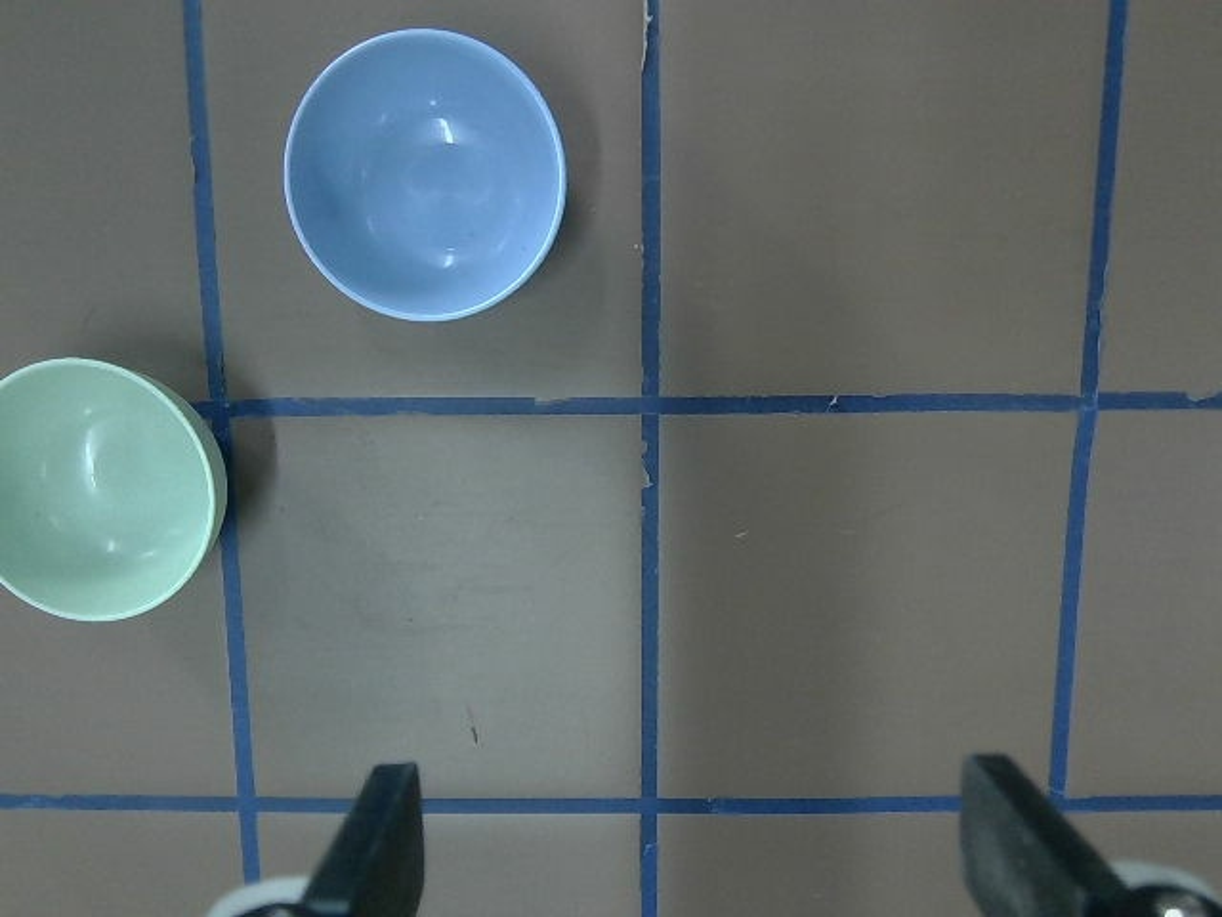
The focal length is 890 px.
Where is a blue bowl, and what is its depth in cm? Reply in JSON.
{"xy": [422, 151], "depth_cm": 46.1}
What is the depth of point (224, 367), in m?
0.493
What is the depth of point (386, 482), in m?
0.501
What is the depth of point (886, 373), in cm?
48.7
